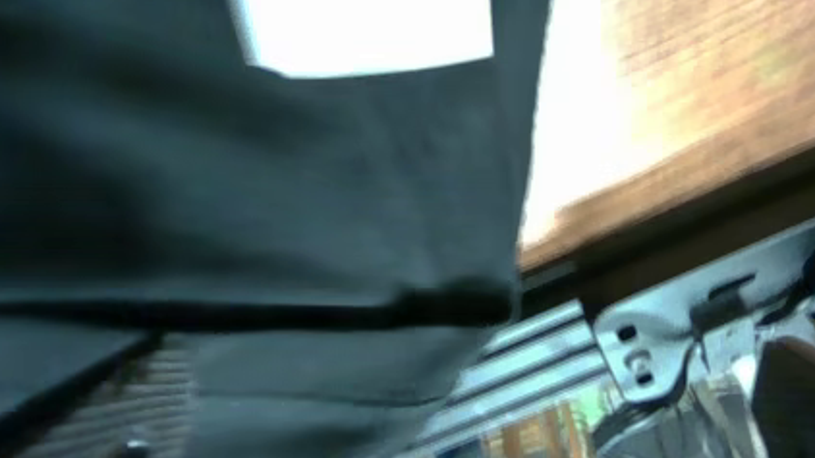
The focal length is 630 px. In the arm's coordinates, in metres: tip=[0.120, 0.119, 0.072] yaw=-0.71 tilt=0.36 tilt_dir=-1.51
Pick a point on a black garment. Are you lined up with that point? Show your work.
Black garment: at (122, 188)
Spot straight below the gripper: (392, 89)
Gap right in the image ≈ -0.067 m
Gap up in the image ≈ -0.018 m
Image right, in the arm's axes = (cos(yaw), sin(yaw)) = (cos(-0.71), sin(-0.71)) = (0.758, -0.652)
Image up, in the arm's axes = (-sin(yaw), cos(yaw)) = (0.652, 0.758)
Move = gap right × image right + gap up × image up = -0.067 × (0.758, -0.652) + (-0.018) × (0.652, 0.758) = (-0.063, 0.030) m
Target = tip + move = (0.120, 0.119) + (-0.063, 0.030) = (0.057, 0.149) m
Length of the move = √((-0.063)² + 0.030²) = 0.070 m
Lined up (within 0.02 m)? 0.070 ≥ 0.02, so no
